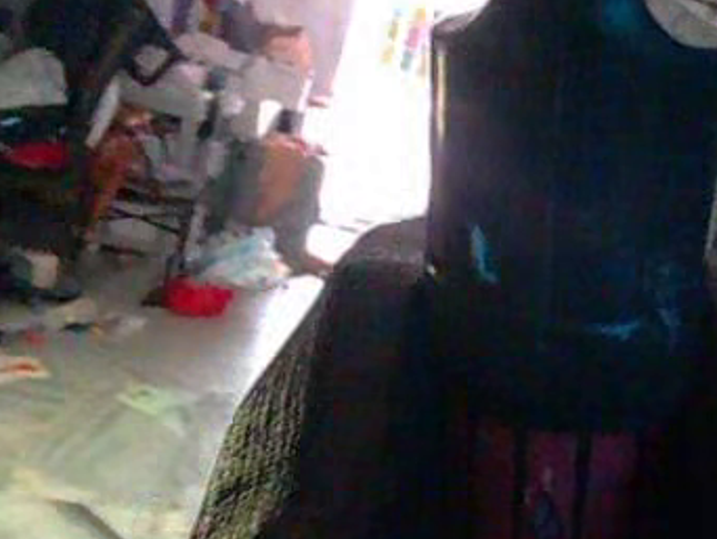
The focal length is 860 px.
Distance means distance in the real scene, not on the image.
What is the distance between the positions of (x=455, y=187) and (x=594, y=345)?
16 mm

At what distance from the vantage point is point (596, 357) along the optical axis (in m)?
0.063

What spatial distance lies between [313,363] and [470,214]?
0.69 inches

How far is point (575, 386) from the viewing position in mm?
64

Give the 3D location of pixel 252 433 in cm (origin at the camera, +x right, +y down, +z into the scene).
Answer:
(-0.8, 1.2, 6.8)

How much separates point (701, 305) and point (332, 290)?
3.1 centimetres

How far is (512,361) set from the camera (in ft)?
0.213

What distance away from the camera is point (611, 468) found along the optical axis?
0.067 metres

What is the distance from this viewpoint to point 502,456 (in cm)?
6.9

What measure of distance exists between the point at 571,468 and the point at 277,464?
0.91 inches

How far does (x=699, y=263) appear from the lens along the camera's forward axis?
0.205ft

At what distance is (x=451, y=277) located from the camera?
6.6 cm

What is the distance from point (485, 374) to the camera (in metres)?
0.067

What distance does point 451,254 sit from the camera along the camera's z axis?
0.215ft

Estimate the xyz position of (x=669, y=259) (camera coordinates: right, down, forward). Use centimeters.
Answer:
(2.3, -0.1, 6.1)

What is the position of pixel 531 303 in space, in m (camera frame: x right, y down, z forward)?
(0.013, 0.002, 0.062)
